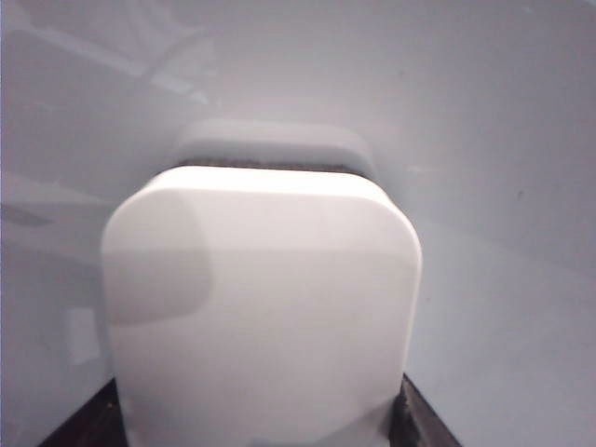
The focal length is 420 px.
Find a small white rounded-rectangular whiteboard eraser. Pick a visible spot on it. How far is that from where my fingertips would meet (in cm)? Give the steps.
Where the fingertips would meet: pixel (263, 387), depth: about 9.6 cm
Small white rounded-rectangular whiteboard eraser: pixel (262, 286), depth: about 7.7 cm
Ahead = object depth - fingertip depth = 7.7 - 9.6 = -1.9 cm
Right of the fingertips: about 0.1 cm
Down from the fingertips: about -2.6 cm
Distance = sqrt(ahead^2 + right^2 + down^2) = sqrt((-1.9)^2 + 0.1^2 + (-2.6)^2) = 3.2 cm
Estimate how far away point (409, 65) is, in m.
0.094
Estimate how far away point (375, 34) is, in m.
0.090
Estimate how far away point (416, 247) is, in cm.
7.8
